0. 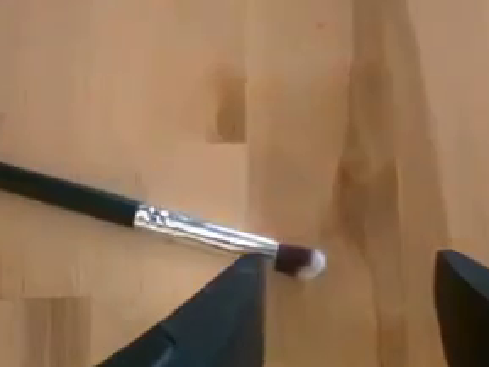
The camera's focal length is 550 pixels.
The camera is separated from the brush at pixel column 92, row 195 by 0.17 m.
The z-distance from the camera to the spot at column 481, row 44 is 0.17 m.
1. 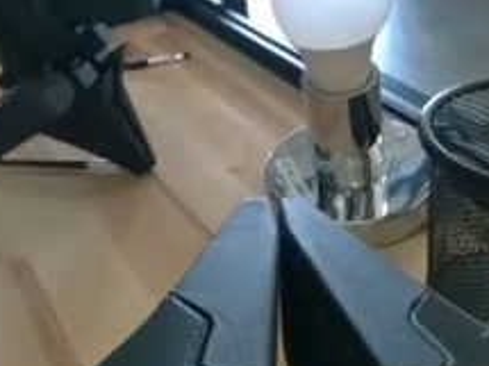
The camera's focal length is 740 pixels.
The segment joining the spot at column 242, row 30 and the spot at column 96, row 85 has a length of 0.23 m.
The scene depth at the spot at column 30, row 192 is 0.47 m.
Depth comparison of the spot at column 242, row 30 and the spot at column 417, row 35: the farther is the spot at column 417, row 35.
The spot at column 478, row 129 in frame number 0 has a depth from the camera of 0.16 m.
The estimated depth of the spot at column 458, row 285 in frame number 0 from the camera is 0.09 m.
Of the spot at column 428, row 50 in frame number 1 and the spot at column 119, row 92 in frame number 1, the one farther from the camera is the spot at column 428, row 50 in frame number 1.
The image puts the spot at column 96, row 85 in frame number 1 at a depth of 0.43 m.
